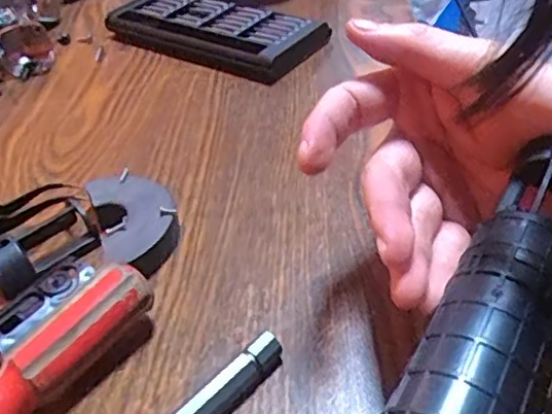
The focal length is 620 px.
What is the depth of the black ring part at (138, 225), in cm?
27.6
